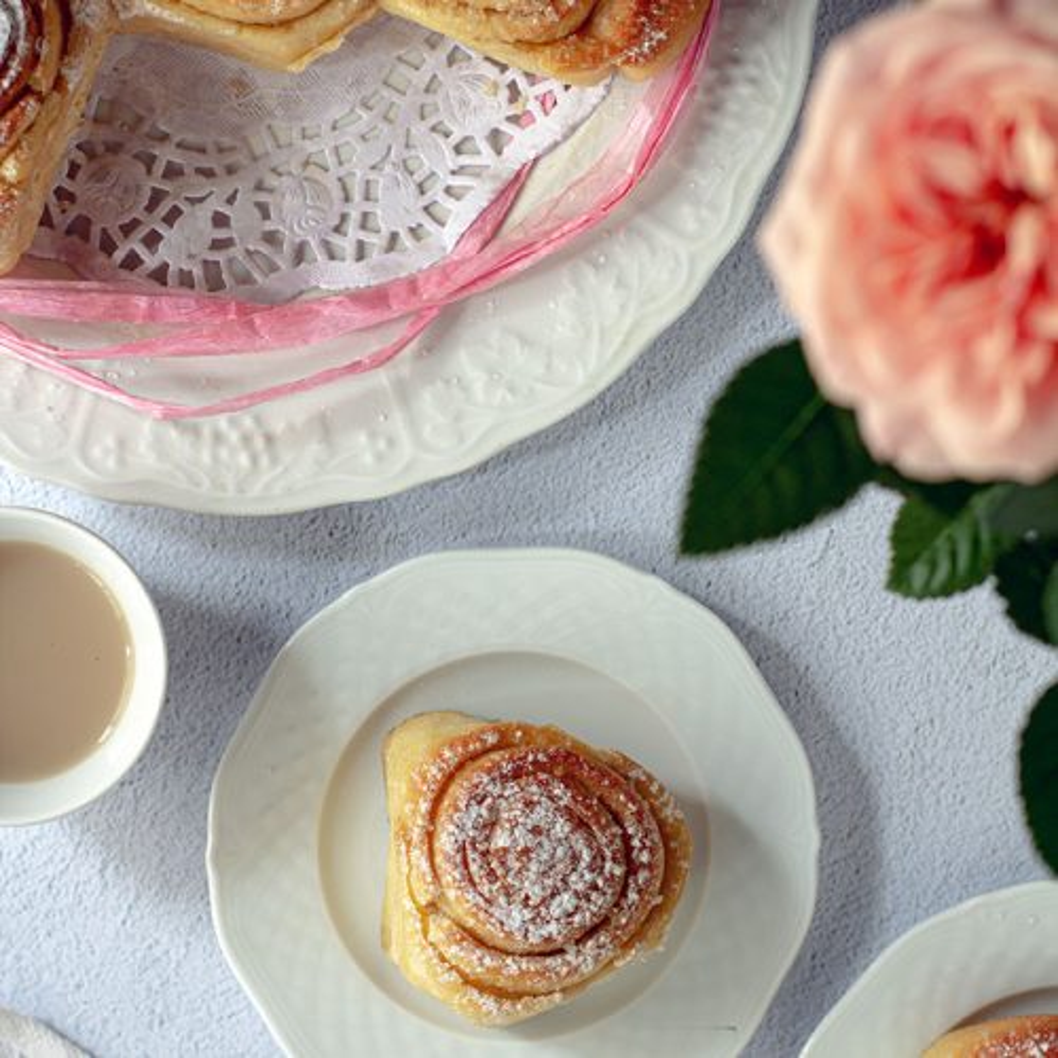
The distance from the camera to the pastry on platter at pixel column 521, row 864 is 73.3 cm.
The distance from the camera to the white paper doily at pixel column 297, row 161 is 75.6 cm.
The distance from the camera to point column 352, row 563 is 77.8 cm.
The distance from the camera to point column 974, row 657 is 78.5 cm.
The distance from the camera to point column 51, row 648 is 77.0 cm.
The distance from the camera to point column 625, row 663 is 77.1 cm.
